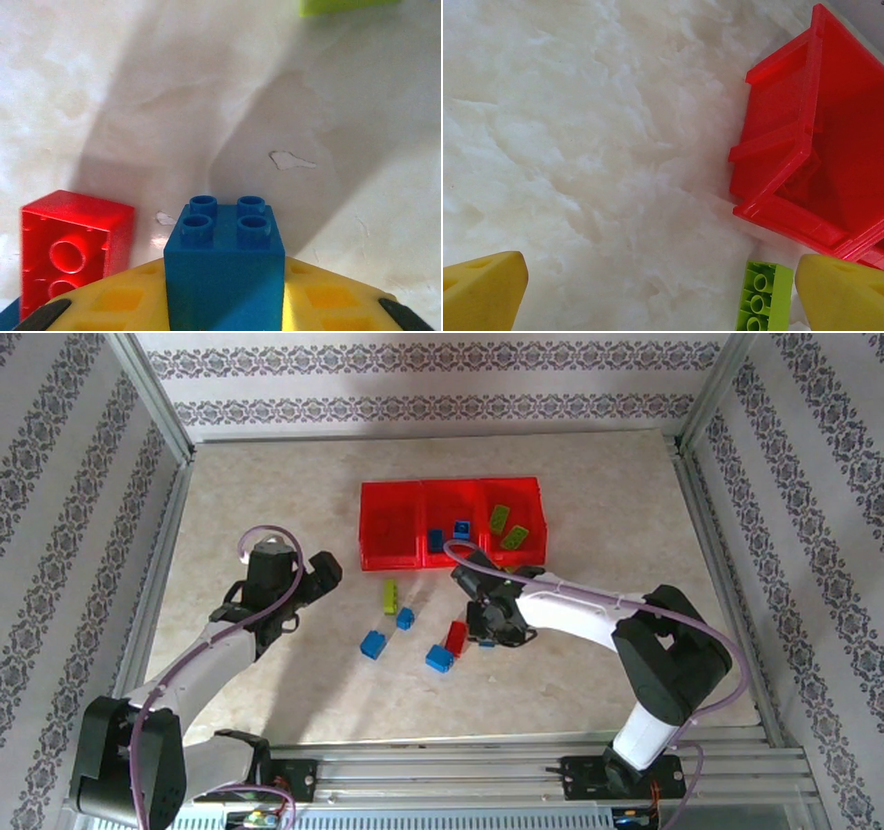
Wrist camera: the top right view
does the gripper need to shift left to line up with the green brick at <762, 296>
No
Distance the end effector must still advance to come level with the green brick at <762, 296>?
Around 7.3 centimeters
